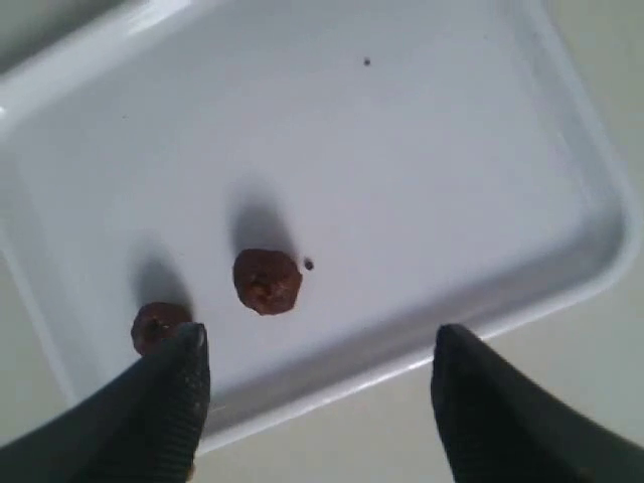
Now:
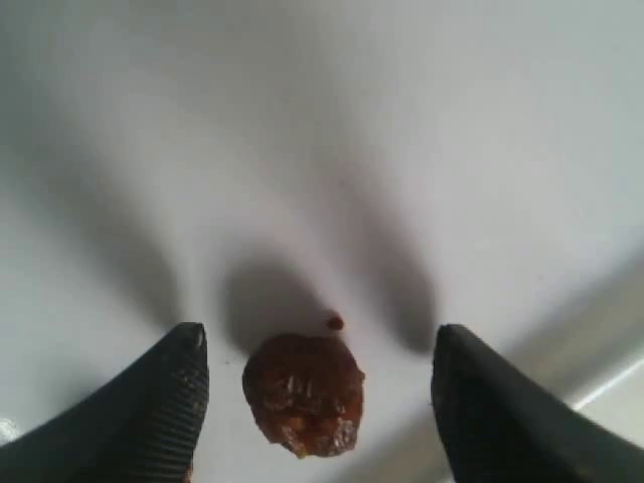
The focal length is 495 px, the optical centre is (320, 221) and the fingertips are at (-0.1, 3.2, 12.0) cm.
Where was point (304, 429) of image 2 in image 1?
[263, 294]
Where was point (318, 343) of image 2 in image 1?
[276, 253]
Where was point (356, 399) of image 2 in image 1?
[293, 276]
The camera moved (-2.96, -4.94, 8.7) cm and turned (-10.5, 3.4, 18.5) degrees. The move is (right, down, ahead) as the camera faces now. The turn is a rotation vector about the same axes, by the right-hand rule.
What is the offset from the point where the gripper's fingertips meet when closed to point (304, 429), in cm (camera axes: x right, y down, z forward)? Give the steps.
In image 1: (263, 294)
Lens distortion: small
Without the rotation = (263, 294) rotated by (10.5, -3.4, -18.5) degrees = (246, 223)
Shift in y = 223 - 429 = -206 px
Pixels from centre = 223 - 221 = 2 px
Depth = (focal length · move down - pixels from centre · move ahead) / shift = (495 · (-4.94) - 2 · 8.7) / (-206) = (-2445.3 - 17.4) / (-206) = -2462.7 / (-206) = 12.0 cm
Right of the camera = (x - centre x) · depth / focal length = (304 - 320) · 12.0 / 495 = -0.4 cm
Down from the camera = (y - centre y) · depth / focal length = (429 - 221) · 12.0 / 495 = 5.0 cm
Offset = (right, down, depth) - fingertips = (-0.4, 5.0, 12.0) - (-0.1, 3.2, 12.0) = (-0.3, 1.8, 0.0) cm
If I closed now, would that point be between the fingertips? maybe
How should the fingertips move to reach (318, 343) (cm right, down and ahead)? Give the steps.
In image 1: (276, 253)
Lens distortion: small
Without the rotation = (276, 253) rotated by (10.5, -3.4, -18.5) degrees = (244, 181)
Shift in y = 181 - 343 = -162 px
Pixels from centre = 181 - 221 = -40 px
Depth = (focal length · move down - pixels from centre · move ahead) / shift = (495 · (-4.94) - (-40) · 8.7) / (-162) = (-2445.3 - (-348)) / (-162) = -2097.3 / (-162) = 12.9 cm
Right of the camera = (x - centre x) · depth / focal length = (318 - 320) · 12.9 / 495 = -0.1 cm
Down from the camera = (y - centre y) · depth / focal length = (343 - 221) · 12.9 / 495 = 3.2 cm
Offset = (right, down, depth) - fingertips = (-0.1, 3.2, 12.9) - (-0.1, 3.2, 12.0) = (0.0, 0.0, 0.9) cm
If I closed now, would that point be between the fingertips? maybe
